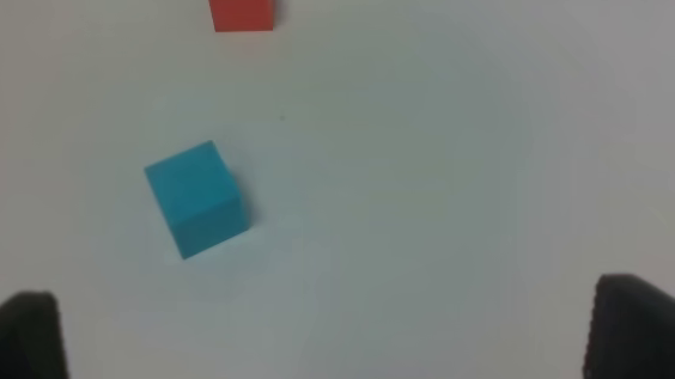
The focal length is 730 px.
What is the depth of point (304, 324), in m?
0.370
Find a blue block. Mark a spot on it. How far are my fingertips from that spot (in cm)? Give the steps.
Where the fingertips would meet: pixel (309, 322), depth ≈ 12.0 cm
Blue block: pixel (194, 188), depth ≈ 38.0 cm
Forward = object depth − fingertip depth = 38.0 − 12.0 = 26.0 cm
Right of the fingertips ≈ -5.5 cm
Down from the fingertips ≈ -0.5 cm
Straight-line distance = √(forward² + right² + down²) = √(26.0² + (-5.5)² + (-0.5)²) = 26.6 cm
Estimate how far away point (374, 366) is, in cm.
35.5
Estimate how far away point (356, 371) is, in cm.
35.4
